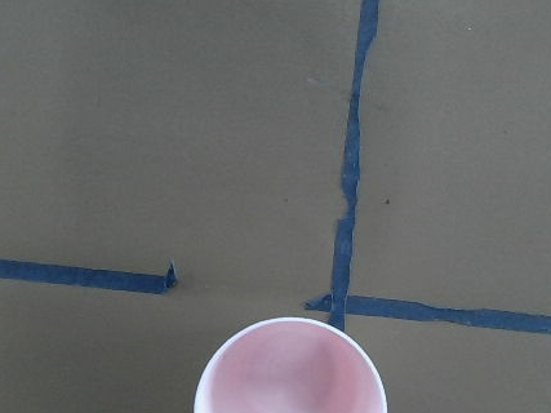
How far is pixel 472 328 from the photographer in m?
0.31

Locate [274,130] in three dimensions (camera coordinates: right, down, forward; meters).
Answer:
(-0.001, -0.040, 0.323)

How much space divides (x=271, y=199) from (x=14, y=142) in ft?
0.46

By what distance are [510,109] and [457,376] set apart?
14.6 cm

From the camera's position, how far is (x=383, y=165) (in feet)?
1.05

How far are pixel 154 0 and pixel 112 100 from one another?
0.189 ft

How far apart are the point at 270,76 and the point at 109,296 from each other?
0.477 feet

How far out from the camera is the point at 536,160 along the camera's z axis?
1.047ft

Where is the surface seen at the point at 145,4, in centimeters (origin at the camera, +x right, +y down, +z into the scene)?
(-7.0, -10.8, 32.9)

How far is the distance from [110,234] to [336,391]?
0.14m

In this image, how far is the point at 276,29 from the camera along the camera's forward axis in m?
0.33

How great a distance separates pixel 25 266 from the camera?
320 millimetres

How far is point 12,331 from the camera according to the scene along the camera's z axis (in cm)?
31.7

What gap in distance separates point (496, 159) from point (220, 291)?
164 mm

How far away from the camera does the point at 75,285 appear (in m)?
0.32

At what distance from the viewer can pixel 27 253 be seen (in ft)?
1.05

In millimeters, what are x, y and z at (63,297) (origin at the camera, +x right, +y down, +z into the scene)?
(-113, 49, 318)

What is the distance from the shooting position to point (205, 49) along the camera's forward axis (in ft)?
1.07
